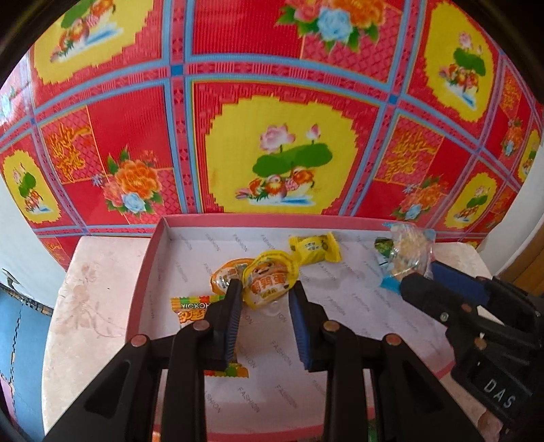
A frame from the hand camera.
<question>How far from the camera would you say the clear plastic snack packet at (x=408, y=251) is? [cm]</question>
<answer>about 11.1 cm</answer>
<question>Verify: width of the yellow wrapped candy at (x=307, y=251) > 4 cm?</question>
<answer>no</answer>
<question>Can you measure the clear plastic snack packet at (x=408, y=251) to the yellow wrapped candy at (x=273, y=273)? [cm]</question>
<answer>about 9.0 cm</answer>
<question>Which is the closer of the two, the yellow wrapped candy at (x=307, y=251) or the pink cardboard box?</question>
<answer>the pink cardboard box</answer>
